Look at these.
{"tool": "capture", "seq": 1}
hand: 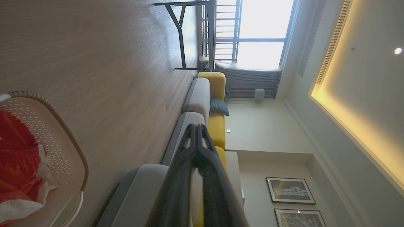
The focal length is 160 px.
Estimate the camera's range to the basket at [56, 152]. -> about 384 millimeters
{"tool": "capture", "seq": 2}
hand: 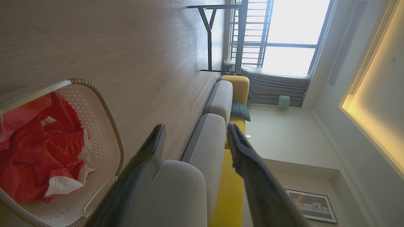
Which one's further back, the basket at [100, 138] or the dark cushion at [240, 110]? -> the dark cushion
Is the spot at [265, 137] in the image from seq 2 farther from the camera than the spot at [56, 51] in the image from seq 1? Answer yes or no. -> yes
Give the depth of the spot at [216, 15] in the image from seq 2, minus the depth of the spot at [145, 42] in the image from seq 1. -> 1166 millimeters
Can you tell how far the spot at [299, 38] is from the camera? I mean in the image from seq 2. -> about 3110 millimeters
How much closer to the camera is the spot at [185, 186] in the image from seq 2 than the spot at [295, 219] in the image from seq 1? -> 1099 millimeters
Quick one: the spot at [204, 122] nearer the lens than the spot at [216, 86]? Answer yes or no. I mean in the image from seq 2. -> yes
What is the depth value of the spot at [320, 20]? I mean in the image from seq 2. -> about 2876 millimeters
